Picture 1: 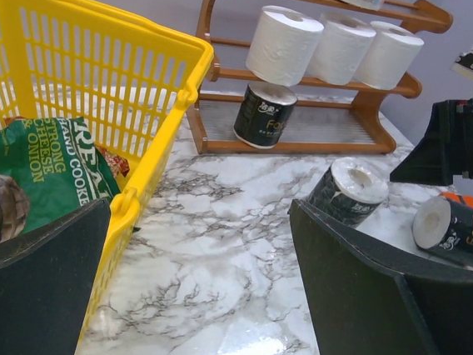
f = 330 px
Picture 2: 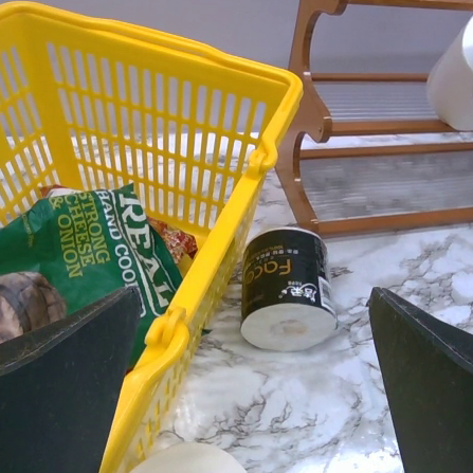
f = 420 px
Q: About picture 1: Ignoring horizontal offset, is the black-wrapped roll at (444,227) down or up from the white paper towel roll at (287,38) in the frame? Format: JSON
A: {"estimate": "down"}
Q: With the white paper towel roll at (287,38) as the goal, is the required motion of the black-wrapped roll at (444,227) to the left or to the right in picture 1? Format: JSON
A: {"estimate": "left"}
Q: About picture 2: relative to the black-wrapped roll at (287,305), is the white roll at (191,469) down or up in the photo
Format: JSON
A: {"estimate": "down"}
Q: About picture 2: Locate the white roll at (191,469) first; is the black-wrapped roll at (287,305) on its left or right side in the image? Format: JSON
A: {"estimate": "right"}
